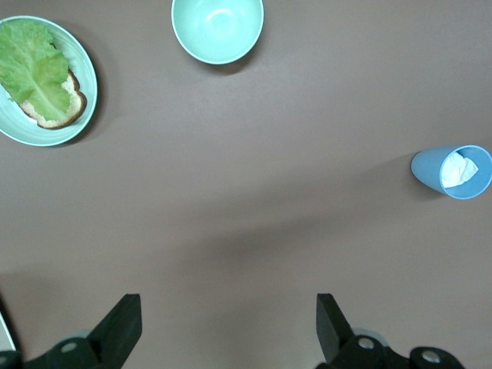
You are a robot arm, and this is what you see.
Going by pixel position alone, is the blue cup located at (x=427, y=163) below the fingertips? No
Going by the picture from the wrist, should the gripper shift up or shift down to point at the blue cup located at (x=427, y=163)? Up
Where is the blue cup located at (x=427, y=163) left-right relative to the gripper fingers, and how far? 29.1cm right
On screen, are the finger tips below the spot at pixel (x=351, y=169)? Yes
